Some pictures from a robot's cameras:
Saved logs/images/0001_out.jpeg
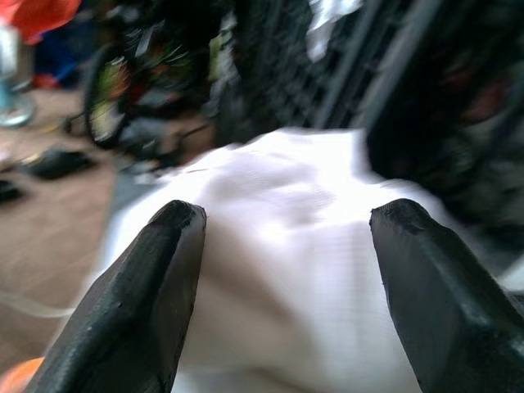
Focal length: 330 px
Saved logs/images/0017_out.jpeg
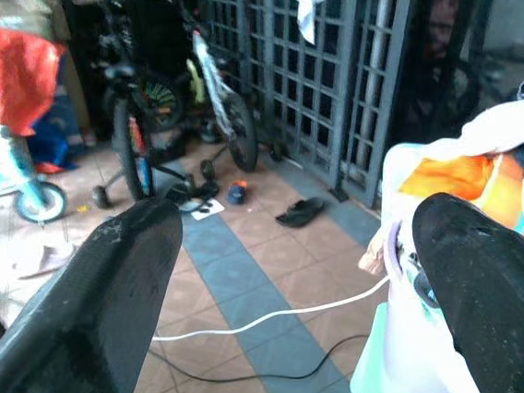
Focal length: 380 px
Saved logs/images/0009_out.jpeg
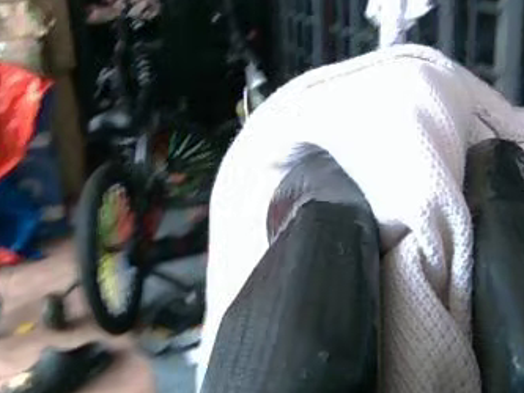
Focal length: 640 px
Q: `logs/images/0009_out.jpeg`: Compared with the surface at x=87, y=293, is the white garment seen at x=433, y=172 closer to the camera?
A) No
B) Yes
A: B
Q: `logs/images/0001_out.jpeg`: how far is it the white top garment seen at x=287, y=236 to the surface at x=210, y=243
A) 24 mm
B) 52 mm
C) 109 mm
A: A
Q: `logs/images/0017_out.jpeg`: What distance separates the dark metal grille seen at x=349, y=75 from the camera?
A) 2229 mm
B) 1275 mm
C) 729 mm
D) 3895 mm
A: B
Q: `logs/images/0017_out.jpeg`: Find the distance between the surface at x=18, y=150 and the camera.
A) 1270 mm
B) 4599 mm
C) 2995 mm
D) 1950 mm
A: A
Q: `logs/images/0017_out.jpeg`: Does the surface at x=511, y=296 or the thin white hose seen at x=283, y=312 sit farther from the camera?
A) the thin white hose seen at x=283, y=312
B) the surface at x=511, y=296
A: A
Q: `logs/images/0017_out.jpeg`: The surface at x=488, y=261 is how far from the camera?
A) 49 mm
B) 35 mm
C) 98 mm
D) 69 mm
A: D
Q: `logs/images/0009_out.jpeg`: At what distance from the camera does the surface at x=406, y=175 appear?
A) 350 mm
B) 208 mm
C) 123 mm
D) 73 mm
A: D
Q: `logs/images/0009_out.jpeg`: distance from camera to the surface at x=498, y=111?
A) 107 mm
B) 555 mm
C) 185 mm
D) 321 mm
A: A
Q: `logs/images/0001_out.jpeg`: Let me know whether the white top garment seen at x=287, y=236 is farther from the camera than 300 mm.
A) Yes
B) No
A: B
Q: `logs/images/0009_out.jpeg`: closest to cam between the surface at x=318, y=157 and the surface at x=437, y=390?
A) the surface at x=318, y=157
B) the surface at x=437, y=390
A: B
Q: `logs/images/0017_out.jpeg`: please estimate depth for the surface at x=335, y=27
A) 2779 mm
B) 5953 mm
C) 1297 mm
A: C
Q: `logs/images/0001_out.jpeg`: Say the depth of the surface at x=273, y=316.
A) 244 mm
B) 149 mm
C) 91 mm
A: C
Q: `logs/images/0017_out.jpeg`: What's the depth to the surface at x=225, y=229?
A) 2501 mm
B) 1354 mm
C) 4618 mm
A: B
